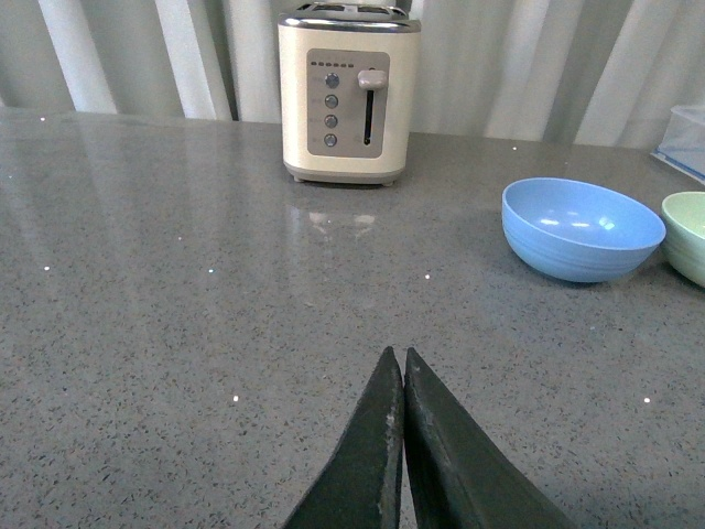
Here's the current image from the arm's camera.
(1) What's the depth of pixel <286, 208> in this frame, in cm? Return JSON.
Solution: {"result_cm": 48.2}
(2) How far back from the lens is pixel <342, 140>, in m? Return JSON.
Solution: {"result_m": 0.489}
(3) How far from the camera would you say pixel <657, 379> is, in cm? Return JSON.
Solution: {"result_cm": 29.5}
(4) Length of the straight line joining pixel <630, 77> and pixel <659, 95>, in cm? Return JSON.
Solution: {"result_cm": 6.8}
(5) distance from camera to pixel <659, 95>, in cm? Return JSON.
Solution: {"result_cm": 69.7}
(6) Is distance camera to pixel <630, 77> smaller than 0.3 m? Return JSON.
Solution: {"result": false}
